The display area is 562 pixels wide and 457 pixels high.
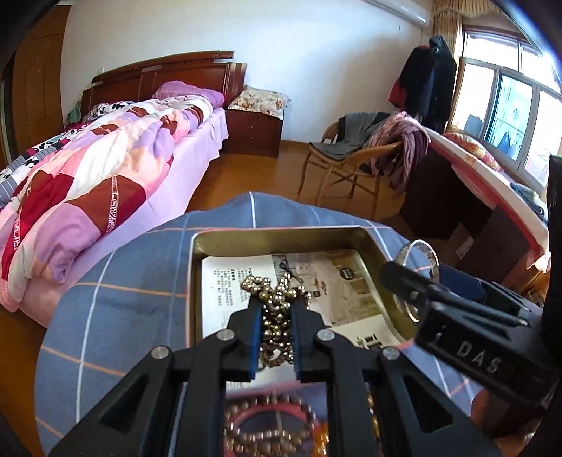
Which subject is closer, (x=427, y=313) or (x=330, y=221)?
(x=427, y=313)

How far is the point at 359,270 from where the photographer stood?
9.78 inches

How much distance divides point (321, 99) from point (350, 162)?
1421mm

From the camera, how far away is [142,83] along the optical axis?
1.441m

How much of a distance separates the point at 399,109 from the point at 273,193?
167.2 cm

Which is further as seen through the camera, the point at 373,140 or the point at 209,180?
the point at 209,180

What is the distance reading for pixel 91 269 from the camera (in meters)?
0.182

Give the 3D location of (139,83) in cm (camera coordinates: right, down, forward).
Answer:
(-138.0, -160.3, 143.3)

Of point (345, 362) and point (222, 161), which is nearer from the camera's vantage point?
point (345, 362)

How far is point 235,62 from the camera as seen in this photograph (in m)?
1.494

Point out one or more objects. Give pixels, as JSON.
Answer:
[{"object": "bunched silver bead chain", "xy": [277, 302]}]

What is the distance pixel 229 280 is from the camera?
0.709 ft

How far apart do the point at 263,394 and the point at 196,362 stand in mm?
100

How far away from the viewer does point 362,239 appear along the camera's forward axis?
9.76 inches

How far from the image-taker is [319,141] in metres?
2.206

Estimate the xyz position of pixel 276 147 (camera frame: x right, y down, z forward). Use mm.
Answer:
(20, -867, 1901)

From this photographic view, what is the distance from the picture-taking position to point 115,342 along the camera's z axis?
14.1 cm

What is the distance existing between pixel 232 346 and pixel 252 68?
2.352 meters
